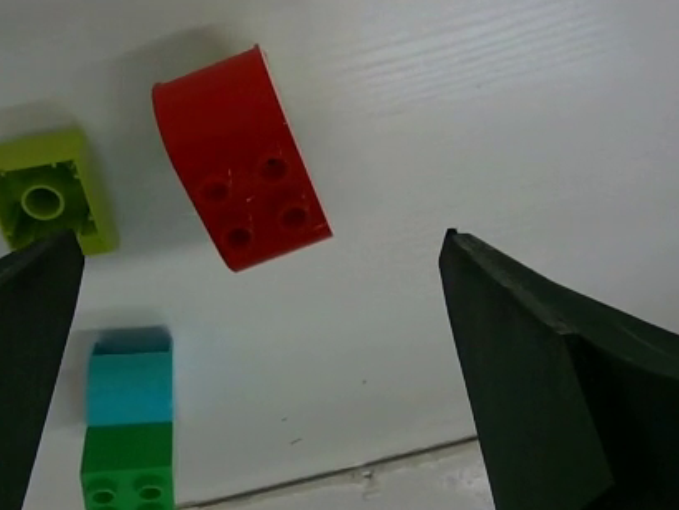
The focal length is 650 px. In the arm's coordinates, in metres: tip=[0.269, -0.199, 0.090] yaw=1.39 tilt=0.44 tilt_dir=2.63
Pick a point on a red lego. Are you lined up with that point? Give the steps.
Red lego: at (221, 120)
Spot straight below the gripper: (247, 191)
Error right in the picture ≈ -0.006 m
Error up in the picture ≈ 0.019 m
Picture right, in the arm's axes = (cos(yaw), sin(yaw)) = (cos(1.39), sin(1.39)) = (0.180, 0.984)
Picture up, in the arm's axes = (-sin(yaw), cos(yaw)) = (-0.984, 0.180)
Move = error right · picture right + error up · picture up = -0.006 · (0.180, 0.984) + 0.019 · (-0.984, 0.180) = (-0.020, -0.002) m
Goal = tip + move = (0.269, -0.199) + (-0.020, -0.002) = (0.249, -0.201) m
Distance to move = √((-0.020)² + (-0.002)²) = 0.02010 m
Lined up (within 0.02 m)? 0.02010 ≥ 0.02, so no
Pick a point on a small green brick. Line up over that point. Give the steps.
Small green brick: at (125, 472)
Spot straight below the gripper: (247, 191)
Error right in the picture ≈ -0.045 m
Error up in the picture ≈ -0.111 m
Picture right, in the arm's axes = (cos(yaw), sin(yaw)) = (cos(1.39), sin(1.39)) = (0.180, 0.984)
Picture up, in the arm's axes = (-sin(yaw), cos(yaw)) = (-0.984, 0.180)
Move = error right · picture right + error up · picture up = -0.045 · (0.180, 0.984) + (-0.111) · (-0.984, 0.180) = (0.101, -0.064) m
Goal = tip + move = (0.269, -0.199) + (0.101, -0.064) = (0.370, -0.263) m
Distance to move = √(0.101² + (-0.064)²) = 0.120 m
Lined up already (within 0.02 m)? 0.120 ≥ 0.02, so no
